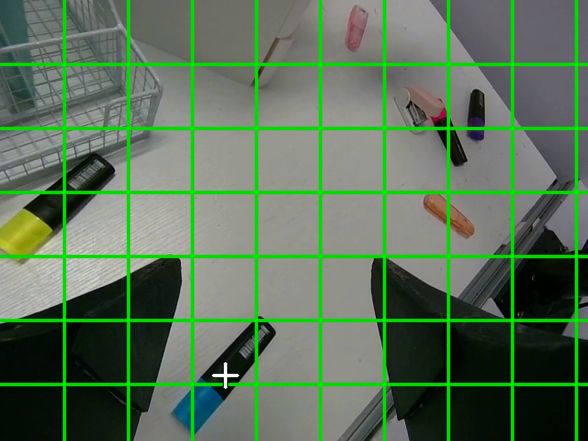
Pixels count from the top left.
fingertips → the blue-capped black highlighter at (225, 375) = 7 inches
